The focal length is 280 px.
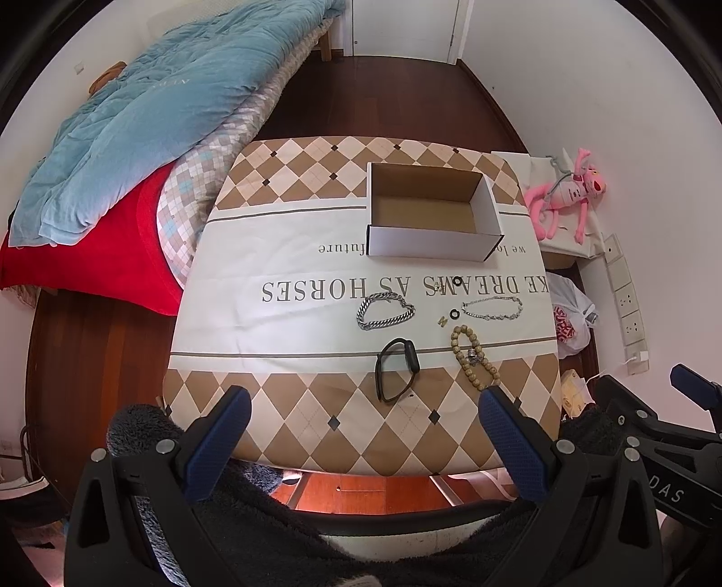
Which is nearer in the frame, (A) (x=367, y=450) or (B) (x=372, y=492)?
(A) (x=367, y=450)

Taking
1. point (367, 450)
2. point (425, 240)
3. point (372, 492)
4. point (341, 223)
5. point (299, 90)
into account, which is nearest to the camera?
point (367, 450)

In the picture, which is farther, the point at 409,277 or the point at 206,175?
the point at 206,175

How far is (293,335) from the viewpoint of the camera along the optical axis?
1.134 feet

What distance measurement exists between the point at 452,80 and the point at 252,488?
238.3cm

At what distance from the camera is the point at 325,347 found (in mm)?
340

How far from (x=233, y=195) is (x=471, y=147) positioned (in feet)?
3.968

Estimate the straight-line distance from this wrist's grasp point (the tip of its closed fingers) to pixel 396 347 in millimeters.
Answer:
216

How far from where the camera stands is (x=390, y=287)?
1.212ft

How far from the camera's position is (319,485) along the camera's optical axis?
2.122 ft

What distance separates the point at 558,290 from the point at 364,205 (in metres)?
0.698

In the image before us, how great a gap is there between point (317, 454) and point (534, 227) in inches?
29.69

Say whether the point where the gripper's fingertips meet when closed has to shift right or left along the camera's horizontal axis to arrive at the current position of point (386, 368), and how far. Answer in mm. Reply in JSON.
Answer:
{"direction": "right", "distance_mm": 30}

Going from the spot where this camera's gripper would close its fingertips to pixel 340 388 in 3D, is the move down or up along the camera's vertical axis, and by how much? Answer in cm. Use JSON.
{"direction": "down", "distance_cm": 6.3}

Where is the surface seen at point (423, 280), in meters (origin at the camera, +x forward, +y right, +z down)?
(0.374, 0.084, -0.036)

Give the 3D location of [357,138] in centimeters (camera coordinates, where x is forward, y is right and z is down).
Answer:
(48.1, -0.9, -33.5)

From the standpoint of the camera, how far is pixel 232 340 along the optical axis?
34.1cm

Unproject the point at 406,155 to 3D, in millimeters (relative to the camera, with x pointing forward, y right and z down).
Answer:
(465, 84, -286)

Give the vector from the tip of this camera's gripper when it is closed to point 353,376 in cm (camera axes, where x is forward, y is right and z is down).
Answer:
(19.8, -1.0, 5.0)

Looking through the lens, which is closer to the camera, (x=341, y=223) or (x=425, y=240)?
(x=425, y=240)

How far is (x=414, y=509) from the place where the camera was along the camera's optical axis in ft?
2.041

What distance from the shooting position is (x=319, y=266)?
38.0cm

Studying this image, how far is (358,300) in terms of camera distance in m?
0.363

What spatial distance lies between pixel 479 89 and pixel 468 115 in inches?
16.95

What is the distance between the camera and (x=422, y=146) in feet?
1.565

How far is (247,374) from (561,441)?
1.112 feet

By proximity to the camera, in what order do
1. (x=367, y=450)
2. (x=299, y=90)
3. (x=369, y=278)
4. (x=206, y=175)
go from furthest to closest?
(x=299, y=90) → (x=206, y=175) → (x=369, y=278) → (x=367, y=450)
